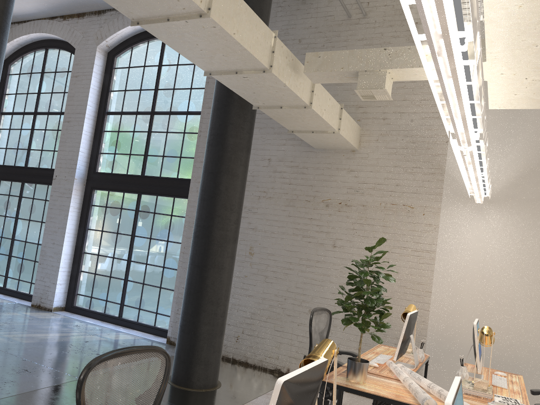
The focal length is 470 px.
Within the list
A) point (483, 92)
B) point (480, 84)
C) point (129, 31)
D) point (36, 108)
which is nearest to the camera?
point (480, 84)

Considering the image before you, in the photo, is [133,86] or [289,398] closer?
[289,398]

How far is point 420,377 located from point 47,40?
30.8ft

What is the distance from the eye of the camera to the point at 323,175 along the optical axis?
6.17m

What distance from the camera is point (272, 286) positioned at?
6294 millimetres

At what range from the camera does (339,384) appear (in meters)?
3.30

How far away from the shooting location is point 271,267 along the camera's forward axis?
633 centimetres

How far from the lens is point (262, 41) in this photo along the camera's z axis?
353 centimetres

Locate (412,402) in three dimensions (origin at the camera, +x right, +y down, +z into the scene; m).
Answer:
(0.94, 1.28, 3.11)

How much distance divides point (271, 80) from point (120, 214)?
5.03 meters

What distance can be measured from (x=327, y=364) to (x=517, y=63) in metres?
2.49

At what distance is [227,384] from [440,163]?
3.59m

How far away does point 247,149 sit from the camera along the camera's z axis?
5364mm

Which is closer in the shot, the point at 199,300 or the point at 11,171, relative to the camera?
the point at 199,300

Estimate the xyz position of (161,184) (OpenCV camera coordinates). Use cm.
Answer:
(-178, -42, 767)

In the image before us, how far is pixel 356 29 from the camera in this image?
20.5ft

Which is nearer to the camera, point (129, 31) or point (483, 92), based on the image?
point (483, 92)

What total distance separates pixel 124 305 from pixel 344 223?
13.3ft

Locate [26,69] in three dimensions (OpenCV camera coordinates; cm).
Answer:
(-503, -289, 967)

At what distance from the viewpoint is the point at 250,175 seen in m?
6.66

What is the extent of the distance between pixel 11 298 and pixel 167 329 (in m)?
3.59

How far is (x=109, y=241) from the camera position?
808cm

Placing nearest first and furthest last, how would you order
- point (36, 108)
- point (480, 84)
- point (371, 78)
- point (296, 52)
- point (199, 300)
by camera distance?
point (480, 84)
point (371, 78)
point (199, 300)
point (296, 52)
point (36, 108)
